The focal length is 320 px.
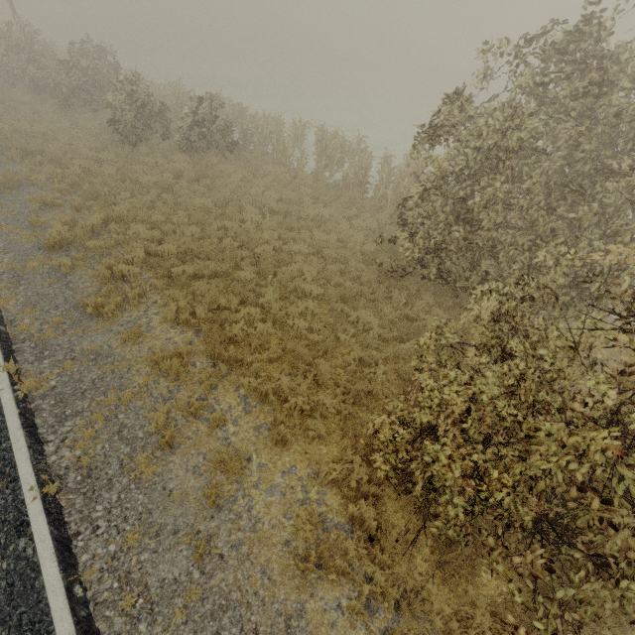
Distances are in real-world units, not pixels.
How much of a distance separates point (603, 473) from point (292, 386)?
183 inches

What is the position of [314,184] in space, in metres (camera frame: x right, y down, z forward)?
(-0.16, -6.31, 15.02)

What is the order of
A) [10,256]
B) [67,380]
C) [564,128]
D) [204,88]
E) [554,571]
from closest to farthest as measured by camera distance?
[554,571] < [67,380] < [564,128] < [10,256] < [204,88]

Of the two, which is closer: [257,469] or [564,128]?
[257,469]

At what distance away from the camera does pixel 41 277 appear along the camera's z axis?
8.54m

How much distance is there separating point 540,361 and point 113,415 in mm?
7200

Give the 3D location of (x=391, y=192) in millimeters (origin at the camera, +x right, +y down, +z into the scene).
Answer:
(3001, -5056, 12891)

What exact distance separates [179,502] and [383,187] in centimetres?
1302

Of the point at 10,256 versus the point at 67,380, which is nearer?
the point at 67,380

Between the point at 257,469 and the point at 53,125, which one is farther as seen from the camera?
the point at 53,125

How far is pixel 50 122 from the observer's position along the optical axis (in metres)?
16.5

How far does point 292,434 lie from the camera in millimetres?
6273

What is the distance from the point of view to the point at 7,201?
1111 cm

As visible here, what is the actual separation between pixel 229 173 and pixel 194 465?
13.0m

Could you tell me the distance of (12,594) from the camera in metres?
4.01

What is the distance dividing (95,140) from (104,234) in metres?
9.05

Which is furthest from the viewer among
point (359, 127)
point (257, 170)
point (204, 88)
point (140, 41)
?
point (140, 41)

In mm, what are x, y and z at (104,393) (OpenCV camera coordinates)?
(-4242, 1513, 6328)

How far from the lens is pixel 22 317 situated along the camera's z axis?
7.46 metres

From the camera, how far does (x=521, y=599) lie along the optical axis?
3650 millimetres

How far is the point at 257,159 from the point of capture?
648 inches
